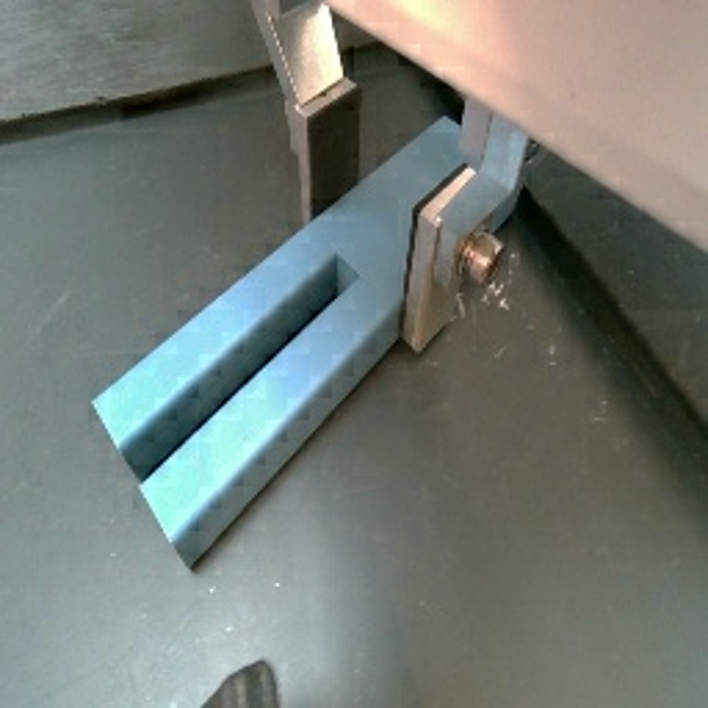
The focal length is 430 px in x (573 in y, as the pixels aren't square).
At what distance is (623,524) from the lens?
11.4 cm

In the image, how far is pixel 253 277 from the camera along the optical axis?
0.428 ft

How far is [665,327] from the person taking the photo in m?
0.126

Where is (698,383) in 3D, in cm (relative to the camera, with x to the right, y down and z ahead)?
(9.7, 0.5, 11.8)

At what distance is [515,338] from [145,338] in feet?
0.405

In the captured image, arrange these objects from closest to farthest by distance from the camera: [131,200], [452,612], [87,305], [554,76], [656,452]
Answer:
[554,76], [452,612], [656,452], [87,305], [131,200]

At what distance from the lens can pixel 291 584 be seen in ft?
0.351

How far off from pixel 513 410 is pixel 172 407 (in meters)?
0.097

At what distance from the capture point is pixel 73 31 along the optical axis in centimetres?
19.5

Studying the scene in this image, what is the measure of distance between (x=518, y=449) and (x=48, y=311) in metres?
0.159

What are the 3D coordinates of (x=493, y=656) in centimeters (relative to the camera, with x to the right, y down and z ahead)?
(3.4, 5.2, 9.9)

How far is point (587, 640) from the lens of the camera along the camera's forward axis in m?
0.101

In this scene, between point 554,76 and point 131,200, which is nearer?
point 554,76

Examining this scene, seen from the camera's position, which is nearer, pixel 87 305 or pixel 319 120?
pixel 319 120

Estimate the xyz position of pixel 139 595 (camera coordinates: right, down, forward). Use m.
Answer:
(-0.051, 0.044, 0.105)

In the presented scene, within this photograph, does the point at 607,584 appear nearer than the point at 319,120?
Yes

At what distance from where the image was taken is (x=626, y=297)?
0.439 ft

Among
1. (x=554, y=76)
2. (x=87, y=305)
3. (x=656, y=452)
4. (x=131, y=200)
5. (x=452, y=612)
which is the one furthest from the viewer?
(x=131, y=200)

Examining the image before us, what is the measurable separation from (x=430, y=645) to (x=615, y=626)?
4.5cm

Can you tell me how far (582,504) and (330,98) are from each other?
0.112 m

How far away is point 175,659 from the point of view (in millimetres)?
99

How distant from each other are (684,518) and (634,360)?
3.8 cm

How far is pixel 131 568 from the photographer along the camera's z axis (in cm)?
10.9
